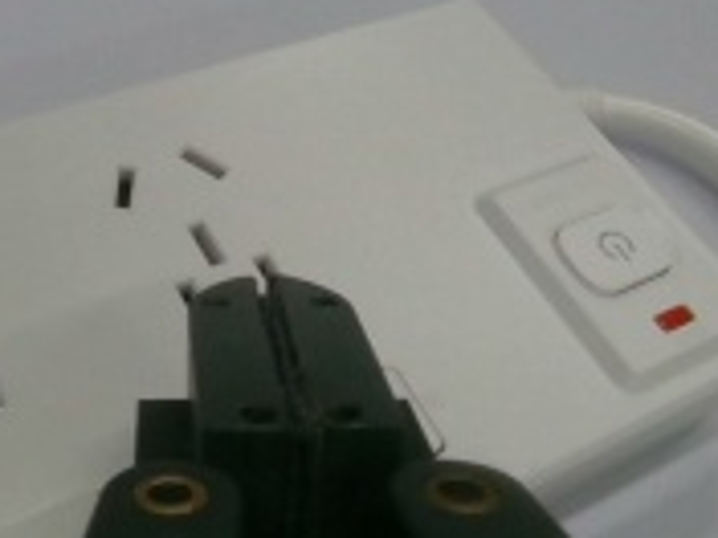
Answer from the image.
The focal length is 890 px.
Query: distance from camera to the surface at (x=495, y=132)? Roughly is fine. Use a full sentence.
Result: The surface at (x=495, y=132) has a depth from the camera of 16 cm.
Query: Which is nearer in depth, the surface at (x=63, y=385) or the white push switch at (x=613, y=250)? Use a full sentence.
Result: Measured from the camera, the closer of the surface at (x=63, y=385) and the white push switch at (x=613, y=250) is the surface at (x=63, y=385).
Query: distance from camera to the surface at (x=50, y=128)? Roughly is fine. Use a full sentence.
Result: The estimated depth of the surface at (x=50, y=128) from the camera is 14 cm.
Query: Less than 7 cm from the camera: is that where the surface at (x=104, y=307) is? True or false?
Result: False
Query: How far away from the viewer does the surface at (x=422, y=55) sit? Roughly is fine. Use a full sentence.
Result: Measured from the camera, the surface at (x=422, y=55) is 17 cm away.
